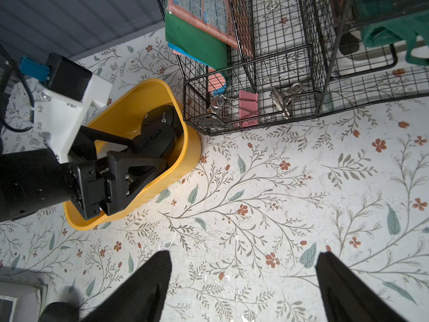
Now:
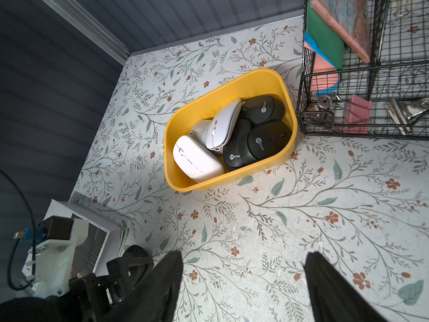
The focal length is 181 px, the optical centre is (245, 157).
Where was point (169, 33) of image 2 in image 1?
[60, 50]
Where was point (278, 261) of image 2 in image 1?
[203, 266]
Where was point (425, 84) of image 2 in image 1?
[298, 70]
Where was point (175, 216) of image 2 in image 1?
[97, 254]
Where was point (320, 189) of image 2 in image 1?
[229, 186]
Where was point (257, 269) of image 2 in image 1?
[186, 281]
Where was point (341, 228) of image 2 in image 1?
[251, 218]
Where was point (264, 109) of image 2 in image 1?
[163, 120]
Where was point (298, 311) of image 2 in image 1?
[227, 308]
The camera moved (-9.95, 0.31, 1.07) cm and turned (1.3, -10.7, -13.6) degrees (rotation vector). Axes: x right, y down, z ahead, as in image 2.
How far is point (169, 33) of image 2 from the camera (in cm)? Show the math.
Match in image 1: (60, 50)
Lens distortion: small, but non-square pixels can throw off triangulation
Depth ≈ 56.5 cm
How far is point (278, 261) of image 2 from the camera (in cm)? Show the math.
Match in image 1: (203, 266)
Lens distortion: small, but non-square pixels can throw off triangulation
Depth ≈ 27.7 cm
